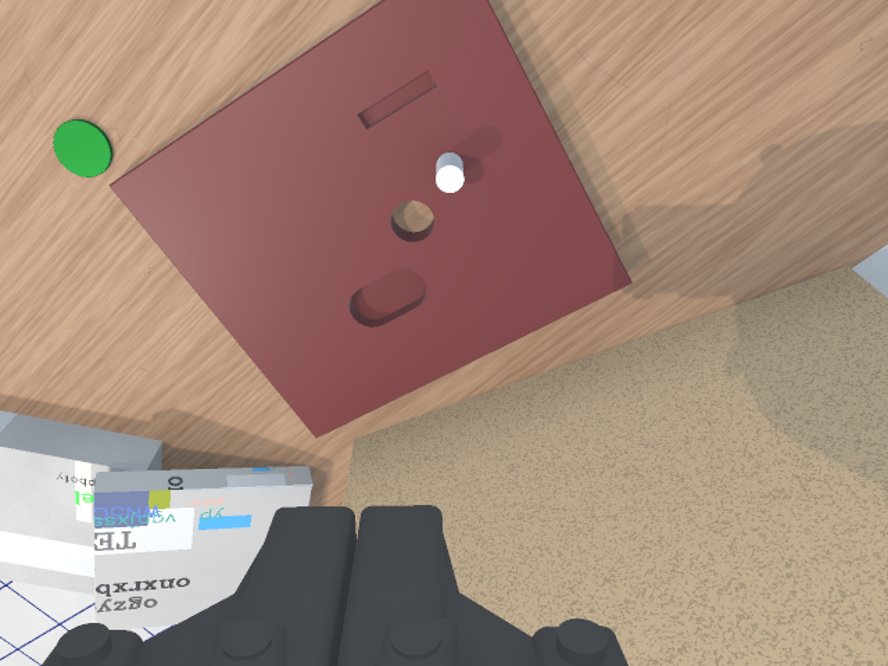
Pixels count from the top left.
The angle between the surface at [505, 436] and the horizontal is 90 degrees.
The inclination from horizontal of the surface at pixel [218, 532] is 19 degrees.
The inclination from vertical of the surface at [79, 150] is 90 degrees.
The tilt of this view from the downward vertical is 29 degrees.
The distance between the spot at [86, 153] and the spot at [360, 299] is 0.10 meters.
